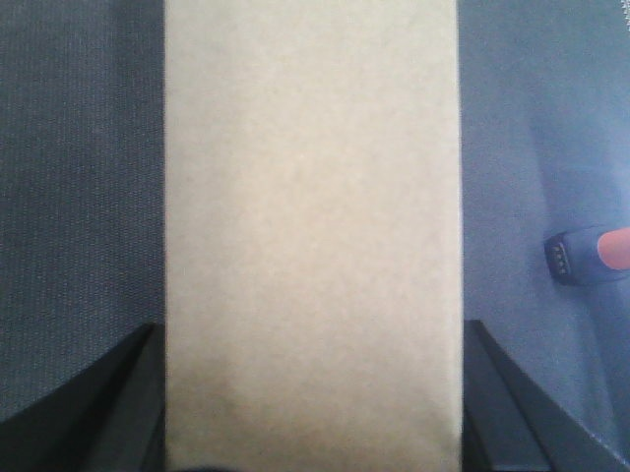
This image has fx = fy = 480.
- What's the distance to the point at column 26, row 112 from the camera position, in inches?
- roughly 11 inches
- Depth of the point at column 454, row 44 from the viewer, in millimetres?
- roughly 80 millimetres
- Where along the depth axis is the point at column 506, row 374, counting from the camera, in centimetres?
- roughly 8 centimetres
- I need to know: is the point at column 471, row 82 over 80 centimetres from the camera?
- no
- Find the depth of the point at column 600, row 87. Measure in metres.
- roughly 0.55 metres
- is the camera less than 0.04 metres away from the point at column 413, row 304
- no
